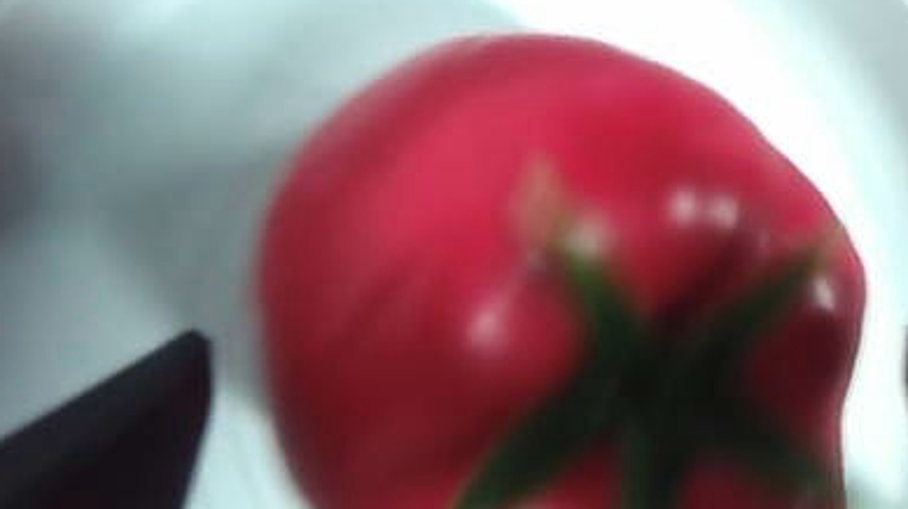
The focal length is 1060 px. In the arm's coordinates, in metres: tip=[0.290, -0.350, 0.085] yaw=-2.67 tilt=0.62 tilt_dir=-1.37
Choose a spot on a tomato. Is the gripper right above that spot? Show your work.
Tomato: at (561, 342)
Going straight down, the gripper lands at: (572, 353)
Offset right in the picture ≈ -0.004 m
Offset up in the picture ≈ 0.001 m
Picture right, in the arm's axes = (cos(yaw), sin(yaw)) = (cos(-2.67), sin(-2.67)) = (-0.891, -0.454)
Picture up, in the arm's axes = (-sin(yaw), cos(yaw)) = (0.454, -0.891)
Move = offset right × picture right + offset up × picture up = -0.004 × (-0.891, -0.454) + 0.001 × (0.454, -0.891) = (0.004, 0.001) m
New position = tip + move = (0.290, -0.350) + (0.004, 0.001) = (0.294, -0.349) m
Distance to move = √(0.004² + 0.001²) = 0.004 m
Lined up (within 0.02 m)? 0.004 < 0.02, so yes
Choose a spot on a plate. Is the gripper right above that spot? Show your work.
Plate: at (106, 124)
Going straight down, the gripper lands at: (572, 353)
Offset right in the picture ≈ -0.064 m
Offset up in the picture ≈ 0.035 m
Picture right, in the arm's axes = (cos(yaw), sin(yaw)) = (cos(-2.67), sin(-2.67)) = (-0.891, -0.454)
Picture up, in the arm's axes = (-sin(yaw), cos(yaw)) = (0.454, -0.891)
Move = offset right × picture right + offset up × picture up = -0.064 × (-0.891, -0.454) + 0.035 × (0.454, -0.891) = (0.073, -0.002) m
New position = tip + move = (0.290, -0.350) + (0.073, -0.002) = (0.363, -0.352) m
Distance to move = √(0.073² + (-0.002)²) = 0.073 m
Lined up (within 0.02 m)? 0.073 ≥ 0.02, so no
